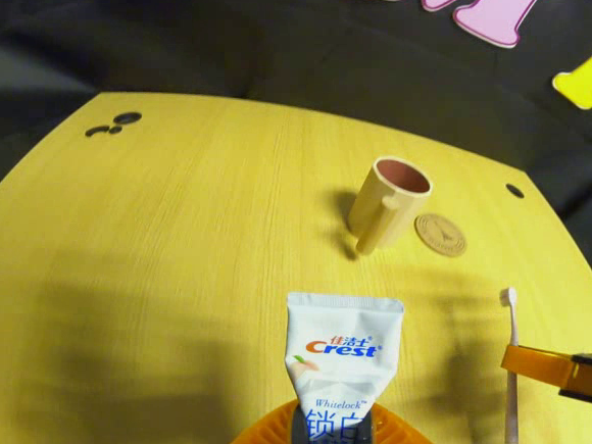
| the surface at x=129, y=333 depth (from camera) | 26.4 centimetres |
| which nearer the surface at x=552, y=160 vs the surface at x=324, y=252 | the surface at x=324, y=252 |
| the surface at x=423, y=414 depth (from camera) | 25.1 centimetres |
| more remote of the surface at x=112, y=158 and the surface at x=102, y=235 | the surface at x=112, y=158 |
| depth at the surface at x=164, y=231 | 36.1 centimetres |
